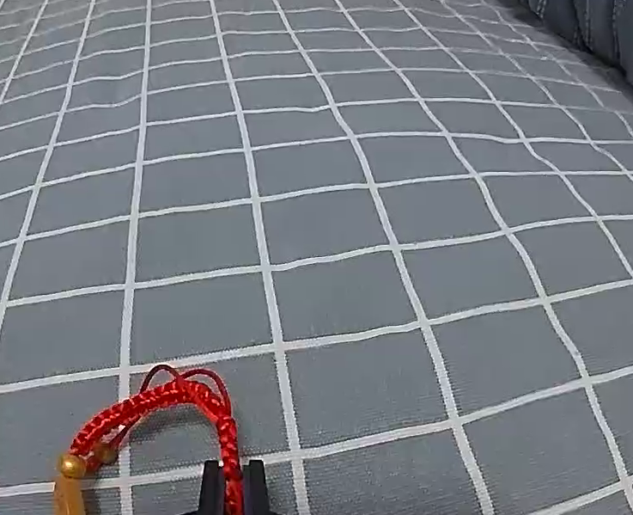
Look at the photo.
> For this image, determine the depth of the spot at pixel (x=599, y=20).
347 mm or so.
> Please verify whether the lens is less than 400 mm from the spot at pixel (x=26, y=210).
yes
> camera distance: the spot at pixel (x=216, y=383) less than the spot at pixel (x=270, y=70)?
yes
> Give me the range from the camera to the spot at pixel (x=362, y=326).
I'd estimate 172 mm.
> need distance the spot at pixel (x=362, y=326) to the spot at pixel (x=347, y=336)
Roughly 7 mm in a straight line.
> Of the spot at pixel (x=347, y=336) and the spot at pixel (x=380, y=84), which sits deeper in the scene?
The spot at pixel (x=380, y=84) is farther.
